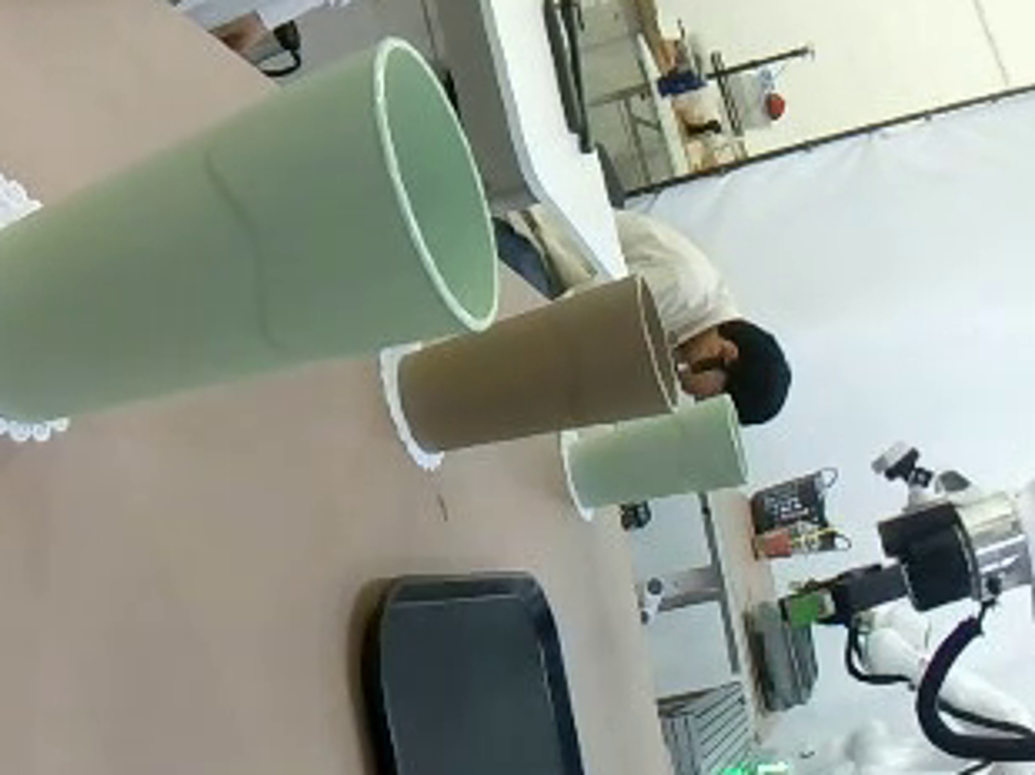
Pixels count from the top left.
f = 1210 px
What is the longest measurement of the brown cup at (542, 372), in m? 0.164 m.
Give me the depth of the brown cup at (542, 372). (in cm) 69.5 cm.
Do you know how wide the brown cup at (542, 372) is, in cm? 7.1 cm.
